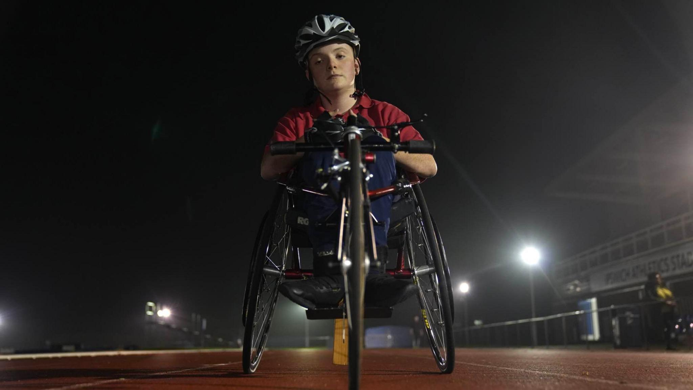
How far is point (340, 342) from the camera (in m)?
4.56
